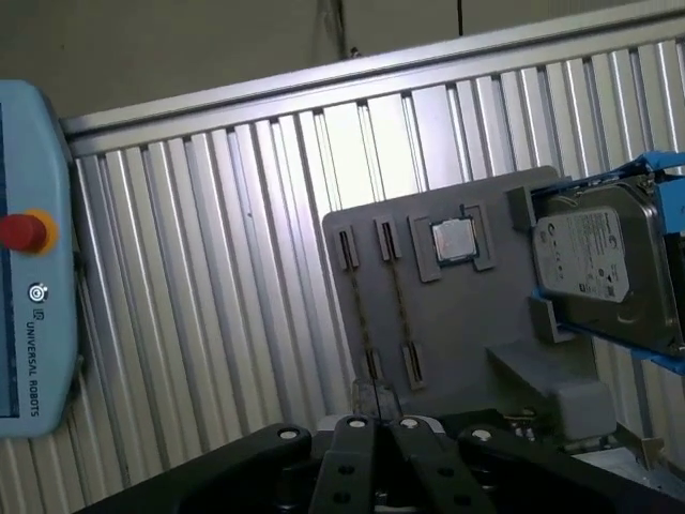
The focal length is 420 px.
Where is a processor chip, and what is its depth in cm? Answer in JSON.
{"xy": [453, 235], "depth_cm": 35.1}
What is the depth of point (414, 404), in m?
0.369
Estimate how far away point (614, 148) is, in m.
0.362
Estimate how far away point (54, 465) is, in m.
0.389
